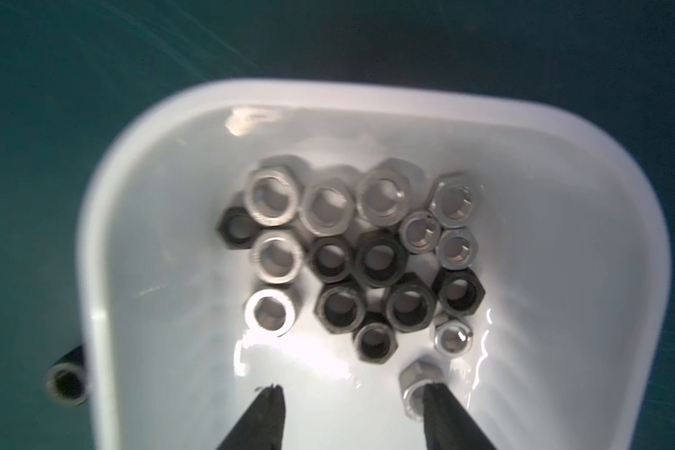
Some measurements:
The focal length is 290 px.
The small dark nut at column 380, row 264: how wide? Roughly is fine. 1 inch
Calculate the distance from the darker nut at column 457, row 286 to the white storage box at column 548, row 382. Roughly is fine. My estimate is 2 inches.
